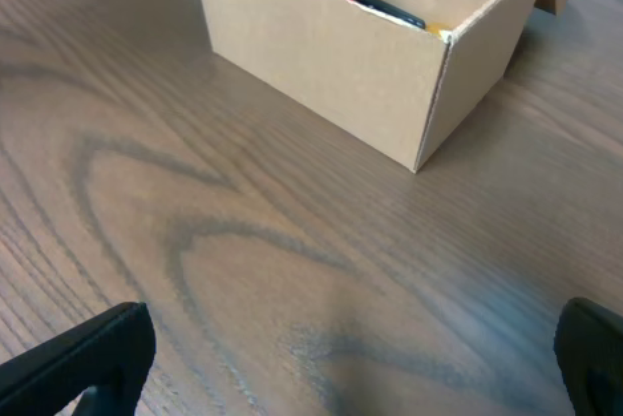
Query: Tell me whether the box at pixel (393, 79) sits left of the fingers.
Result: No.
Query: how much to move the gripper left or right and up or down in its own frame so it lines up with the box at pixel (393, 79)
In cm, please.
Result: Right by 2.3 cm / up by 2.1 cm.
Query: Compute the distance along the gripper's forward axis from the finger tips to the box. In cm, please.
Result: About 16.4 cm.
